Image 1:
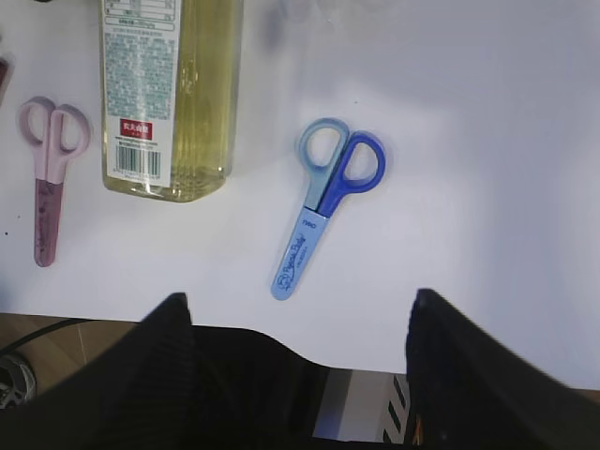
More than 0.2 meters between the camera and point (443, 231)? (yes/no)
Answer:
Yes.
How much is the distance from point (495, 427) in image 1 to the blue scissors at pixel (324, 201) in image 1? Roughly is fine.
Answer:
0.21 meters.
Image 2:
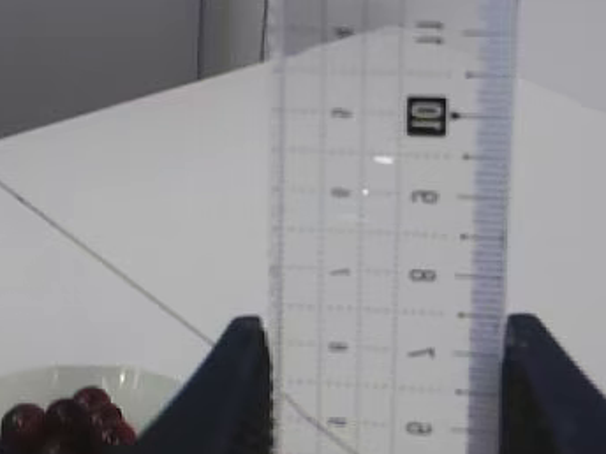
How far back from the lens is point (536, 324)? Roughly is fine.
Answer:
0.11 meters.
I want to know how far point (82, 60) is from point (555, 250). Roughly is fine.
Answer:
0.78 meters.
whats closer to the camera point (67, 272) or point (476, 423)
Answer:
Point (476, 423).
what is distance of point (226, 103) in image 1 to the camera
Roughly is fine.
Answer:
0.27 meters.
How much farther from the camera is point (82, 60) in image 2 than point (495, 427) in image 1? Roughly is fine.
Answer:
1.18 meters.
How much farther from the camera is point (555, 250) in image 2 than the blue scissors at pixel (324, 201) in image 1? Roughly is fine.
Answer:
0.45 meters.
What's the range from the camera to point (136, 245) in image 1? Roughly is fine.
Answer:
0.33 meters.
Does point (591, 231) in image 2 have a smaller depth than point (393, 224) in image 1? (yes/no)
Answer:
No.
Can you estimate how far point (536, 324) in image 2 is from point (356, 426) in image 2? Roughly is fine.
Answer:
0.03 meters.
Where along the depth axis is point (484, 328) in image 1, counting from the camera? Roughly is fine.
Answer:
0.28 meters.
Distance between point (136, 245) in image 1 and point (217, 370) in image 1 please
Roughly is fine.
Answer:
0.21 meters.
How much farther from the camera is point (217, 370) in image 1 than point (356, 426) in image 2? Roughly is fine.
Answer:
0.36 meters.
